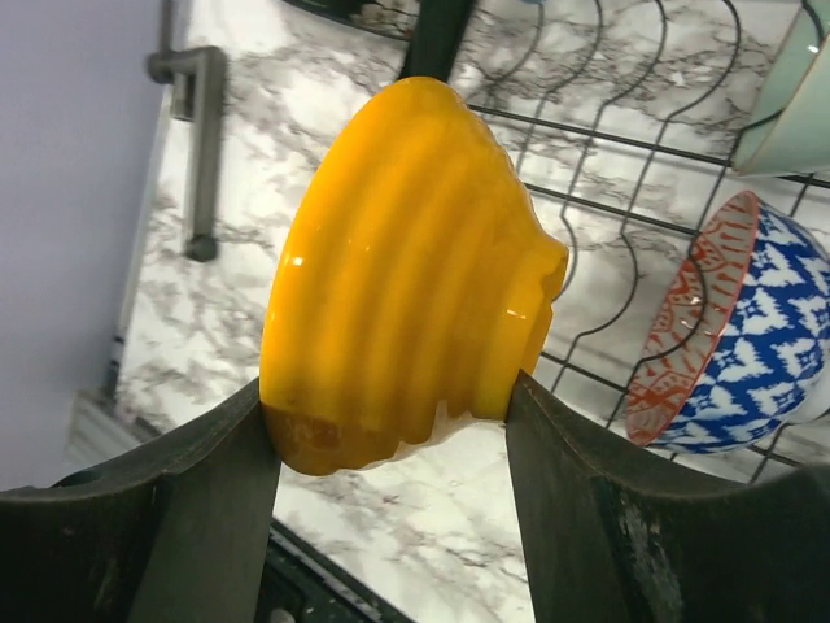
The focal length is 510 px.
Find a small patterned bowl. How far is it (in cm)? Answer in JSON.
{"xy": [710, 392], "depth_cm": 17.4}
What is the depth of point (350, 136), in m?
0.110
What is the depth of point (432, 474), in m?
0.366
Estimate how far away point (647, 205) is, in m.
0.293
